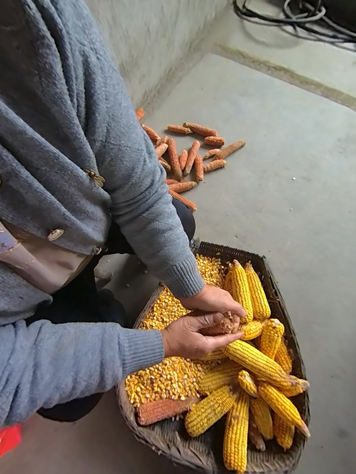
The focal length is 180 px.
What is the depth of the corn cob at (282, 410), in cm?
48.4
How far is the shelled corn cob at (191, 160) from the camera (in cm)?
87.6
